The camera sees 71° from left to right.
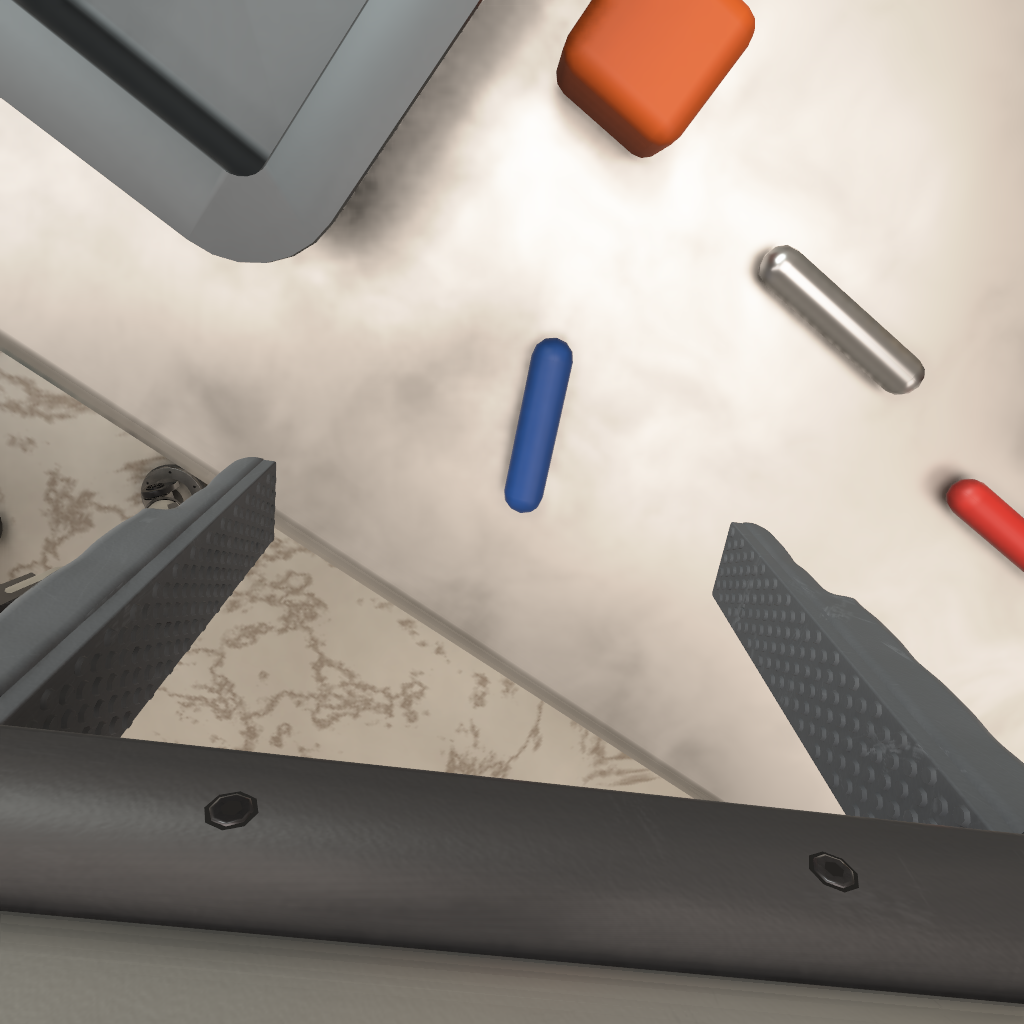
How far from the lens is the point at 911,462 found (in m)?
0.337

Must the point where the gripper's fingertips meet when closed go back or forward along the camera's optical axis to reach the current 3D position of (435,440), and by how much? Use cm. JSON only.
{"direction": "forward", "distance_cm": 12.2}

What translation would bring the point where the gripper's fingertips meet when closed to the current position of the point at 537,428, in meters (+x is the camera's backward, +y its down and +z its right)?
(-0.103, -0.041, 0.014)

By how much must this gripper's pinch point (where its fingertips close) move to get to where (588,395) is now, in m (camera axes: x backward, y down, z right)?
(-0.116, -0.057, 0.037)

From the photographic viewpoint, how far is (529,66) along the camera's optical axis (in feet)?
0.918

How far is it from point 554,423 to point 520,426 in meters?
0.015

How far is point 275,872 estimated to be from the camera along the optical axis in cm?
6.2

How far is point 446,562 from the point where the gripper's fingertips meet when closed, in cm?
14.8

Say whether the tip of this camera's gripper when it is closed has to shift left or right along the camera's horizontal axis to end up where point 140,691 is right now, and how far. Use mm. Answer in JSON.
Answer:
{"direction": "left", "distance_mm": 63}

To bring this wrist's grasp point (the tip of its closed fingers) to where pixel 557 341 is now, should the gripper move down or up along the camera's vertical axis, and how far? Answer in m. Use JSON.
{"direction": "up", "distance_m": 0.077}

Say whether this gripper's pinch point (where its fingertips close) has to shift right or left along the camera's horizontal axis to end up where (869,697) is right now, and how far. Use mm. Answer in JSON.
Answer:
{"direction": "right", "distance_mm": 67}

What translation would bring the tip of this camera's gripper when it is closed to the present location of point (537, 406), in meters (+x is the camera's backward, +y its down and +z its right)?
(-0.100, -0.050, 0.014)

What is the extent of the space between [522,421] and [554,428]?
14 mm

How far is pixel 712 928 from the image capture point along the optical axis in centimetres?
6.3

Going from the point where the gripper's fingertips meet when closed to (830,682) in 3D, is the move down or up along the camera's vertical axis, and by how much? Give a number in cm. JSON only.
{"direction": "down", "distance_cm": 2.8}

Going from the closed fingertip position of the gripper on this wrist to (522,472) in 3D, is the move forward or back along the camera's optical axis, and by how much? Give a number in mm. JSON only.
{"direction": "forward", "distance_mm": 110}

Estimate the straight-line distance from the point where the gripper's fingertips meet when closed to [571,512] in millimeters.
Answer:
139

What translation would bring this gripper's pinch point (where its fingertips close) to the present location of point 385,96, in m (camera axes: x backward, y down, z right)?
(-0.004, -0.127, -0.034)

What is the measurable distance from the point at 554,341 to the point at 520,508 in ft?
0.245

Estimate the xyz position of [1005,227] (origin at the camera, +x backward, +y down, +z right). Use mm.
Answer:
(-302, -119, 206)
